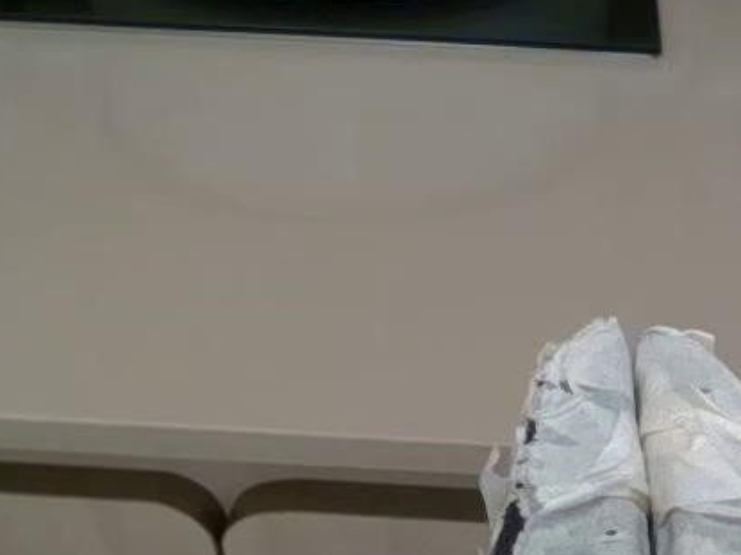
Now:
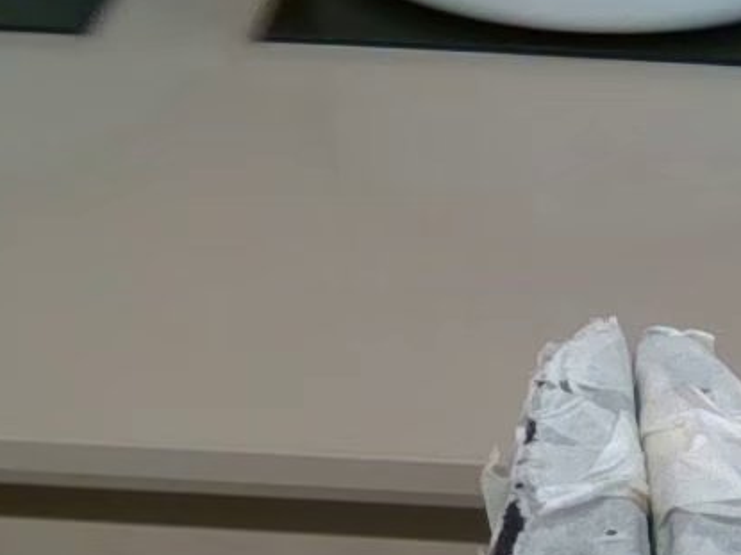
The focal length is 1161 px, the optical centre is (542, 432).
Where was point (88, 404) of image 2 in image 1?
out of view
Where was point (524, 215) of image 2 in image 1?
out of view
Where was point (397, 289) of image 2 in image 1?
out of view
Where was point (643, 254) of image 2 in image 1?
out of view
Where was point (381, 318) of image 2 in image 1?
out of view
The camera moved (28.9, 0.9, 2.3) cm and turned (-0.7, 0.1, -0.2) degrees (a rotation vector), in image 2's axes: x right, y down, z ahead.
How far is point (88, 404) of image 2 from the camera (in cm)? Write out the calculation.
In image 1: out of view, so can't triangulate
Depth: about 37.5 cm
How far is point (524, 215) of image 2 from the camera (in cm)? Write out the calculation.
In image 1: out of view, so can't triangulate
Depth: about 45.9 cm
